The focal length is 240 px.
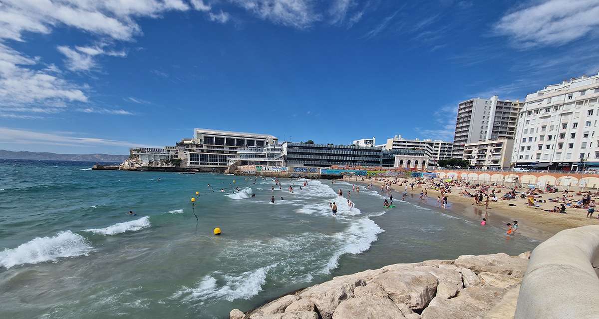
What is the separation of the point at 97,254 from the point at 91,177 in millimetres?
69737

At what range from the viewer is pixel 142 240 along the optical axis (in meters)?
15.6

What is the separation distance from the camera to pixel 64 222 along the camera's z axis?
64.9ft

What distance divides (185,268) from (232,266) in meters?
2.23

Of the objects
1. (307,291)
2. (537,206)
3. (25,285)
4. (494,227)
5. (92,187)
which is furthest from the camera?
(92,187)

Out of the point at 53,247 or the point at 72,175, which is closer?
the point at 53,247

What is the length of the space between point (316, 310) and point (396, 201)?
106 feet

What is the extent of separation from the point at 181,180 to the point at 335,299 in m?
71.9

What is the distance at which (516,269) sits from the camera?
26.7 feet

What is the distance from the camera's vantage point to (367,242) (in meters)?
15.4

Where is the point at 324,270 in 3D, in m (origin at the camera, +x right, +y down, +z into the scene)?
(1.22, 5.35, 11.49)

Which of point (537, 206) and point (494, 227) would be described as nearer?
point (494, 227)

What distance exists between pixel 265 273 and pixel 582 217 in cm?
3114

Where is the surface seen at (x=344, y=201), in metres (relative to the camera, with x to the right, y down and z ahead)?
(6.36, 5.90, 33.50)

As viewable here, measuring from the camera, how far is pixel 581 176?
125 feet

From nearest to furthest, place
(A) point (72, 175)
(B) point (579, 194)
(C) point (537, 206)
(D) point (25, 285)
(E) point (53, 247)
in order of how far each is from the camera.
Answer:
(D) point (25, 285), (E) point (53, 247), (C) point (537, 206), (B) point (579, 194), (A) point (72, 175)

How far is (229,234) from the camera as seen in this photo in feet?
55.6

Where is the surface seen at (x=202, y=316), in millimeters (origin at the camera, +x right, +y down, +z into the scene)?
(-3379, 5500, 8328)

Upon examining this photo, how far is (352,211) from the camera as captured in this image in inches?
1035

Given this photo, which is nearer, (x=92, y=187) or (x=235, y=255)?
(x=235, y=255)

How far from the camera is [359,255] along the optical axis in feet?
44.1

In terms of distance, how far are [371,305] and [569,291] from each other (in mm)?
4421

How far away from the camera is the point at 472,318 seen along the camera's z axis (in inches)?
212
